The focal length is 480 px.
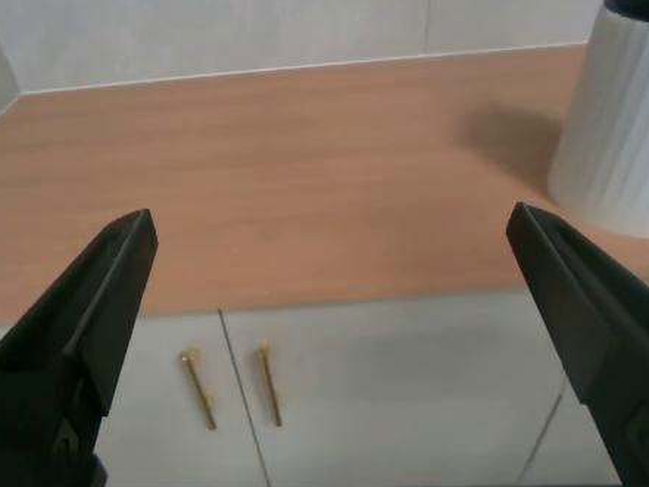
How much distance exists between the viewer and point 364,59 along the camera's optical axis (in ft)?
2.934

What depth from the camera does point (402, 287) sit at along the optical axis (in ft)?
1.438

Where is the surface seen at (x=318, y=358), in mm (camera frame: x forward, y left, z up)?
(508, 8, -121)

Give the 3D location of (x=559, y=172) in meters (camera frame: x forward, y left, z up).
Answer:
(0.512, -0.244, 0.074)

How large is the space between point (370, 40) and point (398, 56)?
6.2cm

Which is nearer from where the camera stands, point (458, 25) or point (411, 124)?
point (411, 124)

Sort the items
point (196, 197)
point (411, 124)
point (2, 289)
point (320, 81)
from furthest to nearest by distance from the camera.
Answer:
1. point (320, 81)
2. point (411, 124)
3. point (196, 197)
4. point (2, 289)

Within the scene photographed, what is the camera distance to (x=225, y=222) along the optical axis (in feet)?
1.715

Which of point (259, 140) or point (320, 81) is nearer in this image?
point (259, 140)

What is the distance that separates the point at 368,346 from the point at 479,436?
0.305 m

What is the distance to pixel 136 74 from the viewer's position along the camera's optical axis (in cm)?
87.0

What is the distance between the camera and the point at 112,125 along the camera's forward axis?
2.414 ft

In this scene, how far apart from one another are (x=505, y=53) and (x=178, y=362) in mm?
782

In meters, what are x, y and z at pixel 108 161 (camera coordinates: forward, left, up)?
(0.647, 0.301, 0.114)

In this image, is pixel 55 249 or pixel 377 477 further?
pixel 377 477

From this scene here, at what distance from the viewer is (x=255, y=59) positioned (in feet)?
2.867

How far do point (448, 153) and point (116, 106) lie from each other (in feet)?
1.809

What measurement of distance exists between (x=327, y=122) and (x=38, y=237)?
1.339ft

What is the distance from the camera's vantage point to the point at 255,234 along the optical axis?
0.504m

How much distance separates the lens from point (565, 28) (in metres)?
0.891

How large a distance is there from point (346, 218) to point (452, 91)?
371 mm

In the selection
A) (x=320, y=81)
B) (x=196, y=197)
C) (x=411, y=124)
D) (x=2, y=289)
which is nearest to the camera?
(x=2, y=289)

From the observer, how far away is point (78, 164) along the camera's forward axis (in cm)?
64.4
